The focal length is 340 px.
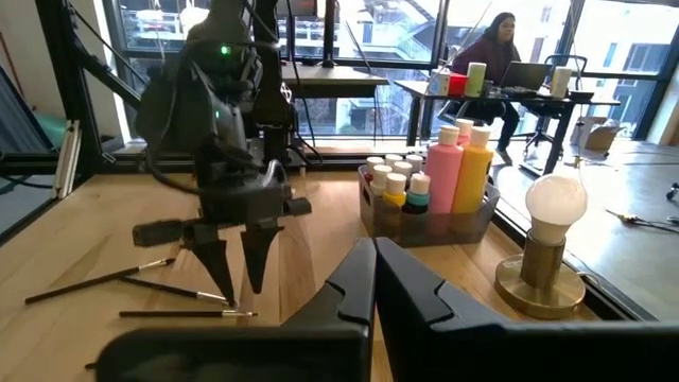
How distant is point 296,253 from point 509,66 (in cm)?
258.0

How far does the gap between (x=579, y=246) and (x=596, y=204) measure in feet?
2.71

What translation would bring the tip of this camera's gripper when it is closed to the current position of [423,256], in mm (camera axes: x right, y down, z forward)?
(100, 75, 379)

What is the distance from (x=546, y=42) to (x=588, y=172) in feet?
4.64

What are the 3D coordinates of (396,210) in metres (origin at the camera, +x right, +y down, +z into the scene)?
(0.069, 0.028, 0.478)

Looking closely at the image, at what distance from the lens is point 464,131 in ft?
1.66

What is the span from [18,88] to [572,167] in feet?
16.77

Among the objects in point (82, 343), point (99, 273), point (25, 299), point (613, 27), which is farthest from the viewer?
point (613, 27)

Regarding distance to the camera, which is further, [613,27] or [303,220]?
[613,27]

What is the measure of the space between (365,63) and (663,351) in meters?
3.63

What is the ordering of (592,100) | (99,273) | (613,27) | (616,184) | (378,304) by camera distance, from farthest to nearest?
(613,27) > (616,184) > (592,100) > (99,273) > (378,304)

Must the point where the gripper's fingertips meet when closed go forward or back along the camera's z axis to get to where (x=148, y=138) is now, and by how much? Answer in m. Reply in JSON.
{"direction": "forward", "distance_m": 0.167}

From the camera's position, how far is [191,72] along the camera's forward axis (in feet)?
0.95

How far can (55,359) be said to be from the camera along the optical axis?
12.03 inches

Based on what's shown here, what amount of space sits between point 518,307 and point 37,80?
3.88 m

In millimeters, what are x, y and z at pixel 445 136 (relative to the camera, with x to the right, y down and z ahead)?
(140, -77, 486)

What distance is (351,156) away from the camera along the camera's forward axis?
82.2 cm

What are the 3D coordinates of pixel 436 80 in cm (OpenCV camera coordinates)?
(61.4, -75.0, 233.2)

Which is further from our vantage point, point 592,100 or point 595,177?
point 595,177

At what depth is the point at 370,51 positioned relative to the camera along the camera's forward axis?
3.48m

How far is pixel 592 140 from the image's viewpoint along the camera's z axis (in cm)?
350.0

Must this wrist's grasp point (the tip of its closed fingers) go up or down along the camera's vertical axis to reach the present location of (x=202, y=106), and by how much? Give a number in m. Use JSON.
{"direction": "up", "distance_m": 0.088}

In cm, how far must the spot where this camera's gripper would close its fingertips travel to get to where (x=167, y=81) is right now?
26.1

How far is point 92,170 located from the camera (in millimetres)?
668

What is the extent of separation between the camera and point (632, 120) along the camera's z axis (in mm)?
4071

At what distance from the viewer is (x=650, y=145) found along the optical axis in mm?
4207

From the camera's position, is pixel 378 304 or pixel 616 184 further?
pixel 616 184
